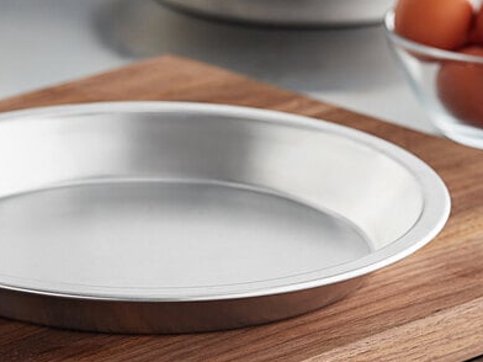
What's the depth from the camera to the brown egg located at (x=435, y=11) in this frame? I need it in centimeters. It's about 119.9 centimeters away.
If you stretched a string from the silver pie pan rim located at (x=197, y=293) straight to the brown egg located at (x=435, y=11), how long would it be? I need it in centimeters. It comes to 33.1 centimeters.
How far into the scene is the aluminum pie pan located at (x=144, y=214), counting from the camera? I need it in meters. 1.069 meters from the camera.
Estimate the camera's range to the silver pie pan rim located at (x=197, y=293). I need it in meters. Looks like 0.926 meters.
